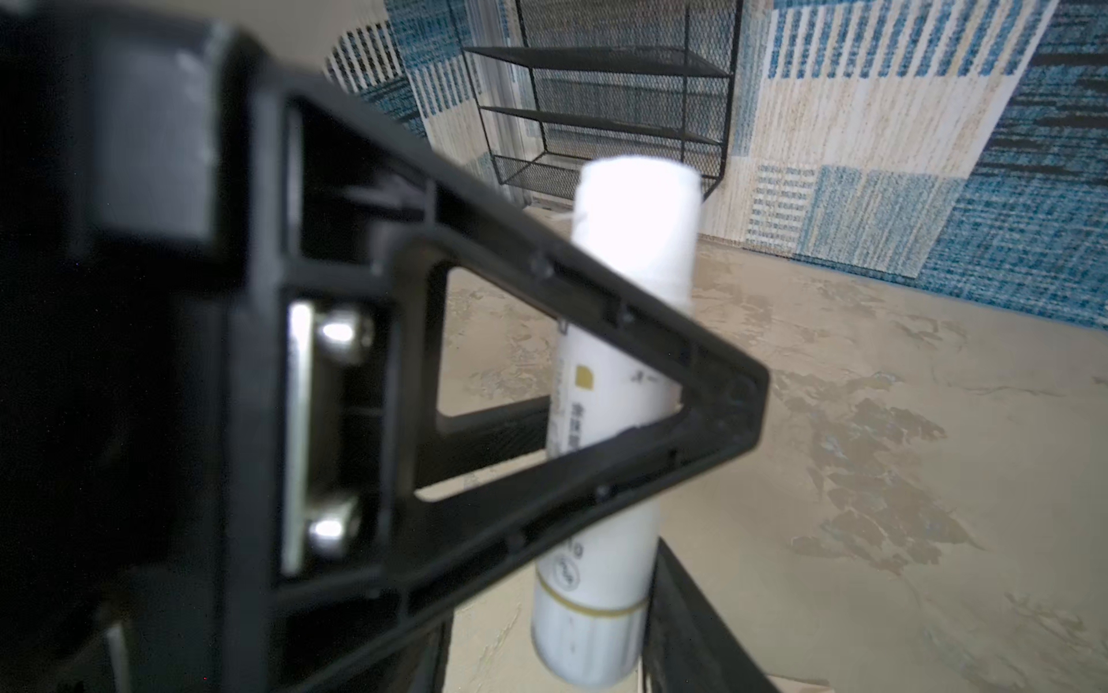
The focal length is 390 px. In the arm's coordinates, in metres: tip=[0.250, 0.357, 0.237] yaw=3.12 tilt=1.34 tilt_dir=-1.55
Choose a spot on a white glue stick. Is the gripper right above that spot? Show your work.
White glue stick: pixel (636, 205)
Where the gripper would land: (543, 564)
Offset right in the picture: about 0.028 m
Offset up in the picture: about 0.026 m
Picture right, in the arm's axes = (cos(yaw), sin(yaw)) = (cos(3.12), sin(3.12)) = (-1.000, 0.022)
Picture up, in the arm's axes = (-sin(yaw), cos(yaw)) = (-0.022, -1.000)
Move = offset right * picture right + offset up * picture up = 0.028 * (-1.000, 0.022) + 0.026 * (-0.022, -1.000) = (-0.029, -0.025) m
Goal = tip + move = (0.250, 0.357) + (-0.029, -0.025) = (0.221, 0.332) m
Distance to move = sqrt((-0.029)^2 + (-0.025)^2) = 0.038 m
Lined up (within 0.02 m)? 0.038 >= 0.02, so no
